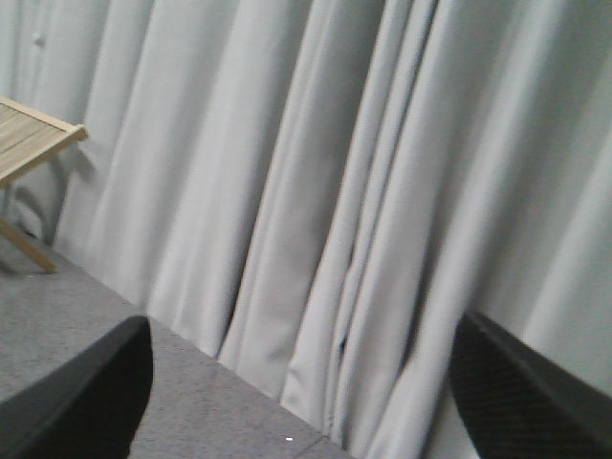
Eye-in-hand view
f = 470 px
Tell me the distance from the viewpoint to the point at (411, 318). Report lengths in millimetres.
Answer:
573 mm
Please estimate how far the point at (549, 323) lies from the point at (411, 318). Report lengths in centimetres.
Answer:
15.7 cm
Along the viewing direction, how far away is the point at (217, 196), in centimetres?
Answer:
70.4 cm
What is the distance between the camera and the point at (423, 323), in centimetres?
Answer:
55.0 cm
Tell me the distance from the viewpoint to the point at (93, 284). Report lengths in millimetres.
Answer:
860 mm
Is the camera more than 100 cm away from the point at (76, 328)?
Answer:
nope
